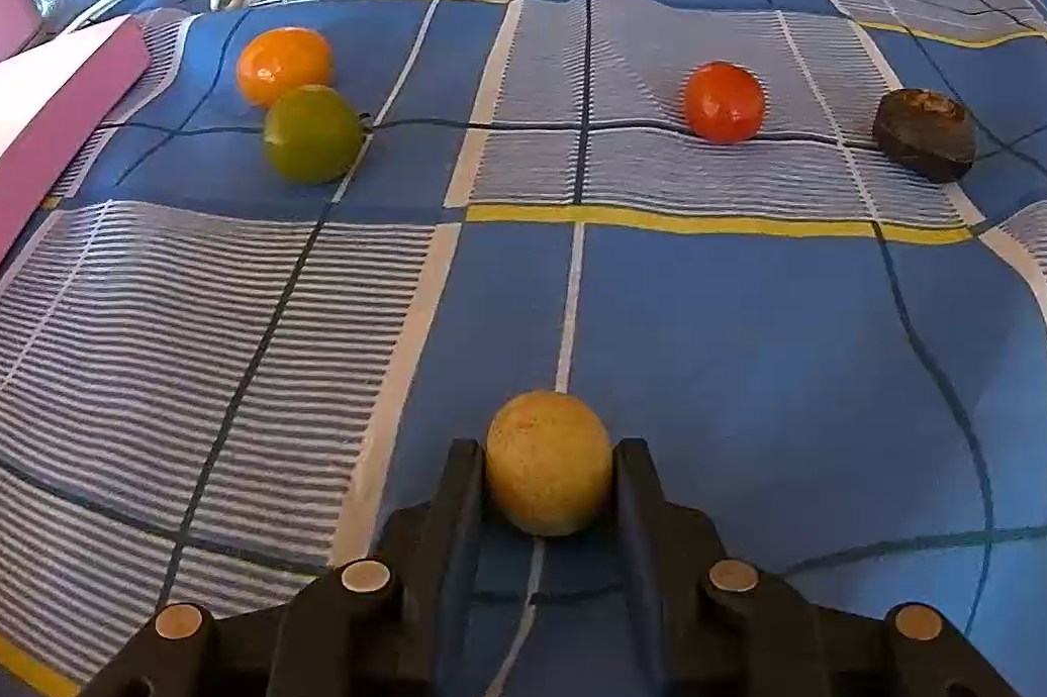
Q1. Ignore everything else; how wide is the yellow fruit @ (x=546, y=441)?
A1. 2.3 centimeters

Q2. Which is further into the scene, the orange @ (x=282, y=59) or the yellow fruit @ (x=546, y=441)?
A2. The orange

